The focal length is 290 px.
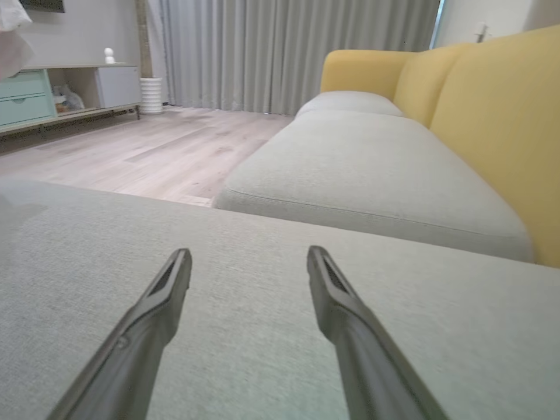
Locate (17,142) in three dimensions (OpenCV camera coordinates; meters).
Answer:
(-1.937, -0.515, 1.917)

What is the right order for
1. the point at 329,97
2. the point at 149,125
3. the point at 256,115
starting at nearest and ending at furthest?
1. the point at 329,97
2. the point at 149,125
3. the point at 256,115

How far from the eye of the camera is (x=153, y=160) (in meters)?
1.72

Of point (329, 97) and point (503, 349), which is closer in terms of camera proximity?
point (503, 349)

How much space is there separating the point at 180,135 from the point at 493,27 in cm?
209.8

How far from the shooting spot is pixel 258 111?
3.63 metres

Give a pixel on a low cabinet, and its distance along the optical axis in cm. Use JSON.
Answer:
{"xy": [6, 99], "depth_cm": 160.2}

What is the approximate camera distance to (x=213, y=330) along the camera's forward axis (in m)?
0.19

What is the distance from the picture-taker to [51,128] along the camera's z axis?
2312 millimetres

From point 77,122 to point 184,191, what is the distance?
2047mm

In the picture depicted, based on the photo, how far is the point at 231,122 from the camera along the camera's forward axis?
9.619 ft

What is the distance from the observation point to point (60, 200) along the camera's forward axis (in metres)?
0.36

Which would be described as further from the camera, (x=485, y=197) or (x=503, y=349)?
(x=485, y=197)

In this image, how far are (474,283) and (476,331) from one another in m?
0.08

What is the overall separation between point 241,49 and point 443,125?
2884 mm

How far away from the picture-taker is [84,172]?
57.37 inches

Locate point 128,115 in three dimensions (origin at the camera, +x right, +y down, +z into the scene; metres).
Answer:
(-1.618, -1.015, 2.984)

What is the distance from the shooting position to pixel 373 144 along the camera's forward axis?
0.77m
